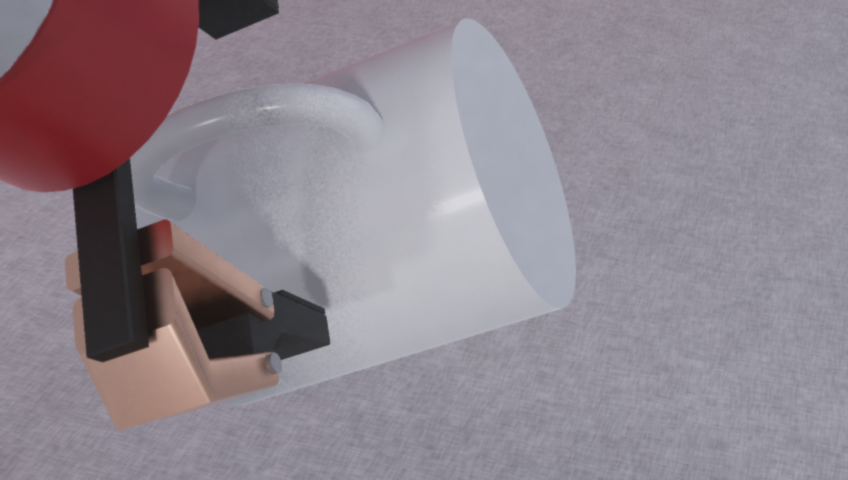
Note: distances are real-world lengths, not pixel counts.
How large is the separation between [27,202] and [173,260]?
1.923 metres

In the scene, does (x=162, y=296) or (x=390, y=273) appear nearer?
(x=162, y=296)

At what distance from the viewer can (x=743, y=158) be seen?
221.1 centimetres

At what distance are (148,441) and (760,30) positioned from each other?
163.9 centimetres

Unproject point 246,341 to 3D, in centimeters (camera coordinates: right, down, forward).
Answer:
(-3.8, 2.2, 28.3)

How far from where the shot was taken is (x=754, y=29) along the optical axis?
2.690m

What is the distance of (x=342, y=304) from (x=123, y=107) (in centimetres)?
11.3

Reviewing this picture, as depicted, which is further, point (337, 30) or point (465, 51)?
point (337, 30)

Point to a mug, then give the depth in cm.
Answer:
(375, 198), 33.4 cm

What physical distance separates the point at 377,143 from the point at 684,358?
1.455 meters

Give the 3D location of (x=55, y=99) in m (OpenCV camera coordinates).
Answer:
(-0.066, -0.025, 0.236)

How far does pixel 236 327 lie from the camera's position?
0.936 feet

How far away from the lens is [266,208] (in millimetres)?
345

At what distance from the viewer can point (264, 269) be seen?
1.138ft

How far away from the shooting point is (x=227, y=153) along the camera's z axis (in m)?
0.357

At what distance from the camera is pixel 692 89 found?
244.5cm

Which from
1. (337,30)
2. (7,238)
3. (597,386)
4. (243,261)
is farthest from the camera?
(337,30)

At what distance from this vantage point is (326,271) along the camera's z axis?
13.48 inches
